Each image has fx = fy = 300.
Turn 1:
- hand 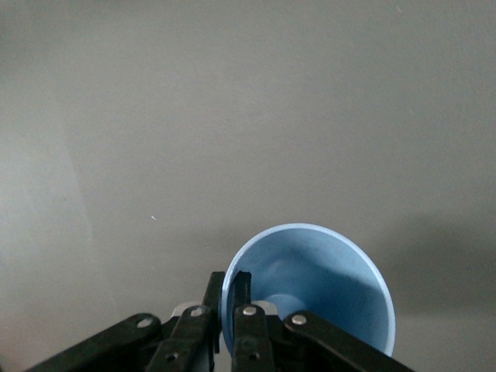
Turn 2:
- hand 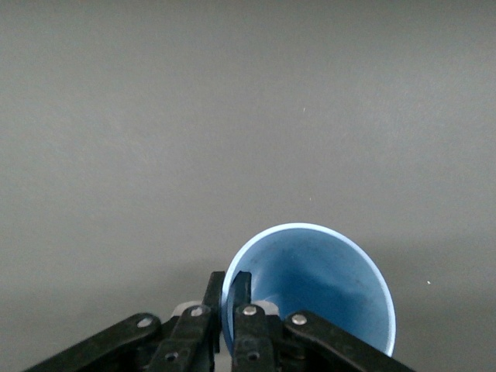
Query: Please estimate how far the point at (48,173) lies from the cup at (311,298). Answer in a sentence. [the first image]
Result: Going straight from the point at (48,173) to the cup at (311,298) covers 49.3 cm.
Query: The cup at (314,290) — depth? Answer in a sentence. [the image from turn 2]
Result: The cup at (314,290) appears at a camera distance of 19.4 cm.
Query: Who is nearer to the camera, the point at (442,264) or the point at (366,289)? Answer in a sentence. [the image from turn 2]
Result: Between the point at (442,264) and the point at (366,289), the one more in the foreground is the point at (366,289).
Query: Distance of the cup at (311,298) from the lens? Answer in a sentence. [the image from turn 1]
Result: The cup at (311,298) has a depth from the camera of 20.4 cm.
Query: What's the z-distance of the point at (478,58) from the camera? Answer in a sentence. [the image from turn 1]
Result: The range from the camera to the point at (478,58) is 24.2 cm.
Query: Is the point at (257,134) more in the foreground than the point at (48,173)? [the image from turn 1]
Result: yes
